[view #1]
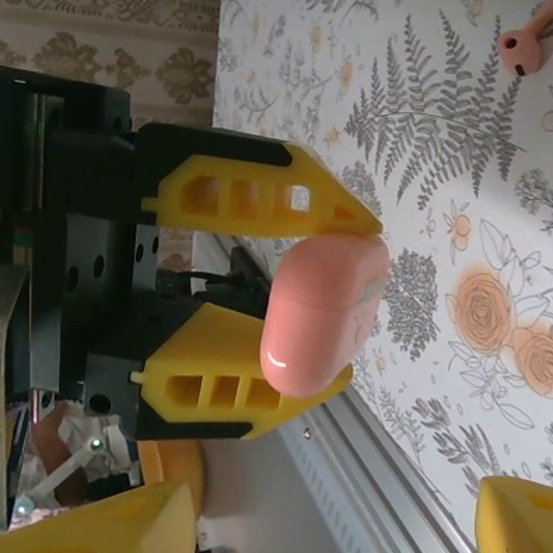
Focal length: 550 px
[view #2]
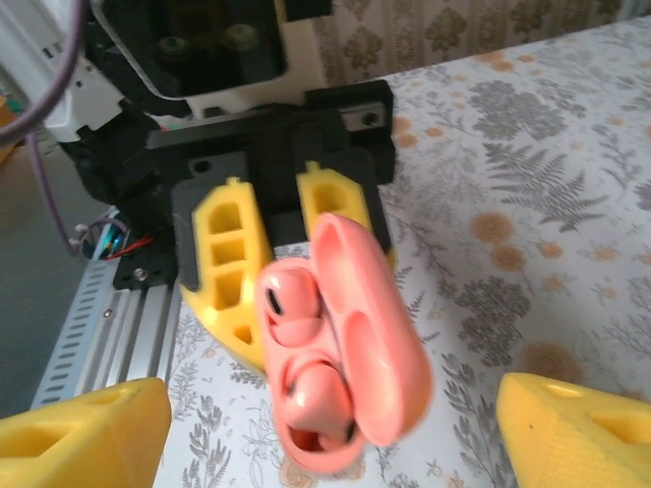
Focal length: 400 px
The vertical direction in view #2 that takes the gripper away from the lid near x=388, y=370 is down.
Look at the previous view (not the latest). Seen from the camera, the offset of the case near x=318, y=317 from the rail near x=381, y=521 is 0.037 meters left, 0.145 meters up and 0.228 meters back.
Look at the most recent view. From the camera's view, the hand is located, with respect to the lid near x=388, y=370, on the left.
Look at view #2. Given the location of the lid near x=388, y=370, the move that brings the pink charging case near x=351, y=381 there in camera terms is 0.007 meters right, 0.006 meters up and 0.012 meters back.
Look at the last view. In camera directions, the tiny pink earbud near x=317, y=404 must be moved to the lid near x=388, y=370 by 0.015 meters right, 0.010 meters up and 0.006 meters back.
